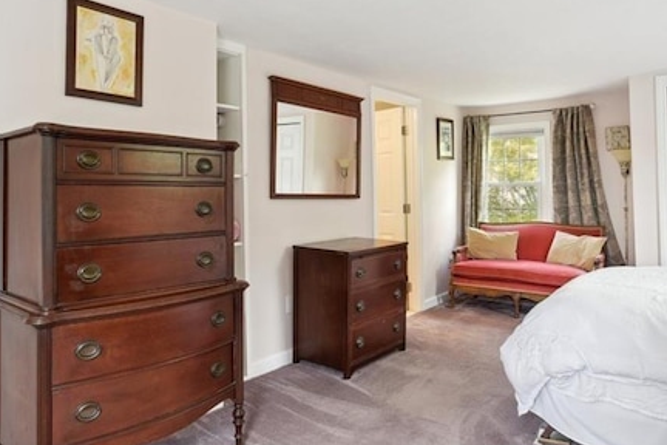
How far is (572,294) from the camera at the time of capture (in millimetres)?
2548

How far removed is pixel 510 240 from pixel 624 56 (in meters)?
2.10

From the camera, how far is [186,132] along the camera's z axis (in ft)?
8.57

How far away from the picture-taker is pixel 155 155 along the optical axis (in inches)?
76.0

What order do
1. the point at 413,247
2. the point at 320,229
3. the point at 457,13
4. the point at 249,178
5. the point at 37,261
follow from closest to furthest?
the point at 37,261, the point at 457,13, the point at 249,178, the point at 320,229, the point at 413,247

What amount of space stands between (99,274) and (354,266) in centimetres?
184

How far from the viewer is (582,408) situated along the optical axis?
2.36 meters

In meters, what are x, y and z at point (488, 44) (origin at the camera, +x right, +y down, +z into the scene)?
(1.04, -1.21, 3.31)

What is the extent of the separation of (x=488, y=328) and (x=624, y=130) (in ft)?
7.83

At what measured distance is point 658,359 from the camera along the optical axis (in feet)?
7.00

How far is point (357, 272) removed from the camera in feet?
11.0

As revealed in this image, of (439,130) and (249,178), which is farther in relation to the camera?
(439,130)

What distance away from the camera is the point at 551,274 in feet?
15.0

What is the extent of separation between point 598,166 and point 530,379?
3557 millimetres

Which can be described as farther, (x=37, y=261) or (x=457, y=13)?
(x=457, y=13)

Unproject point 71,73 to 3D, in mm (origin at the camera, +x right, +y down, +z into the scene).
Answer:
(-1199, -682, 2119)

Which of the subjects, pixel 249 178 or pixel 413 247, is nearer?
pixel 249 178

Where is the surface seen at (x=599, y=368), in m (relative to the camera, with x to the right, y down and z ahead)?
(1.16, 0.63, 2.27)

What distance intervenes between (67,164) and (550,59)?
3.47 metres

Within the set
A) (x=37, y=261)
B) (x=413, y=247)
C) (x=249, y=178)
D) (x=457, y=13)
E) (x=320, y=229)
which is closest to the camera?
(x=37, y=261)

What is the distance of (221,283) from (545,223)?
14.1 ft

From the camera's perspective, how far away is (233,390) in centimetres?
230

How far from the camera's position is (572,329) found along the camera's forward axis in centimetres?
236
